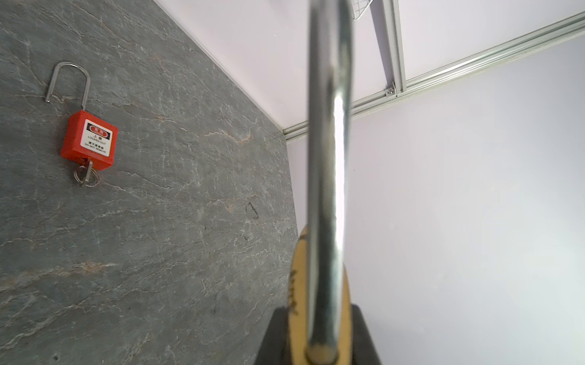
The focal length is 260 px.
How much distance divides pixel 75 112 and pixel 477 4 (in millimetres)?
769

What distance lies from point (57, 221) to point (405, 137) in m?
0.762

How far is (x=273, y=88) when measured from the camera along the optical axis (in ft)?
2.383

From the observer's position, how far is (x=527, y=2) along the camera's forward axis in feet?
1.887

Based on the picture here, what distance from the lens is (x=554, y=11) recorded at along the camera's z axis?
1.990 feet

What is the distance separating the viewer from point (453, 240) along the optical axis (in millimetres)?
651

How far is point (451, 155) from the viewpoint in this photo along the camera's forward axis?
0.698 m

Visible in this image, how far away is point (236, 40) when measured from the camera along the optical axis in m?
0.583

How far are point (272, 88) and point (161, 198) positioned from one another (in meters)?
0.464

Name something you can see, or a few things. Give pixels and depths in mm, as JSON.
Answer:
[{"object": "small red padlock", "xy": [89, 143], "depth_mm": 279}]

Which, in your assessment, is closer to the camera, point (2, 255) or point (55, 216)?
point (2, 255)

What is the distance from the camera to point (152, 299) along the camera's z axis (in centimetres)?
32.0

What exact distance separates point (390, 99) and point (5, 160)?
806 mm

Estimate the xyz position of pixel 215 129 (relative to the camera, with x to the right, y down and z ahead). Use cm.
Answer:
(-14.7, -9.7, 52.2)

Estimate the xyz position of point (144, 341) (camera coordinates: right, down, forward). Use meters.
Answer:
(-0.157, 0.159, 0.302)

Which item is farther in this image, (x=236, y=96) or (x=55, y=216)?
(x=236, y=96)

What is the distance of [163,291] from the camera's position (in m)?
0.336
